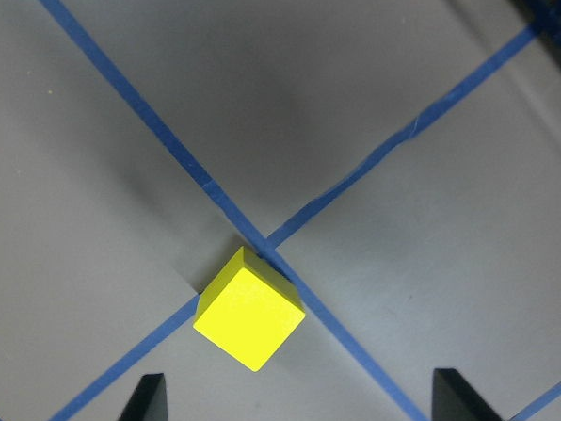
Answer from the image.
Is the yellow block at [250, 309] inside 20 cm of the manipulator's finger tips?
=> yes
